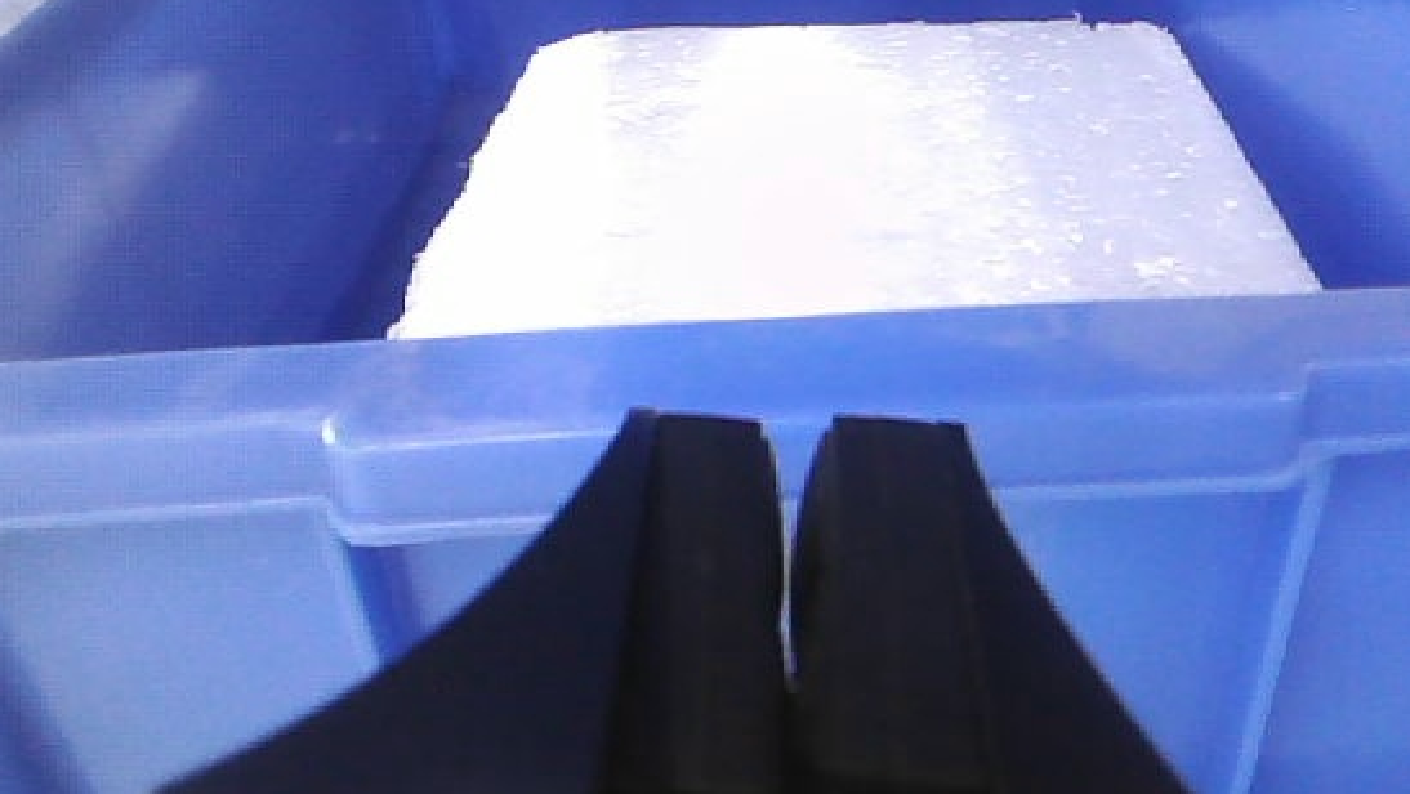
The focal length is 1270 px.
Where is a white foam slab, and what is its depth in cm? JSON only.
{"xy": [864, 179], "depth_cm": 39.9}
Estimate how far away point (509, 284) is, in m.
0.355
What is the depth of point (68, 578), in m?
0.184
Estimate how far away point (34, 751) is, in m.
0.203
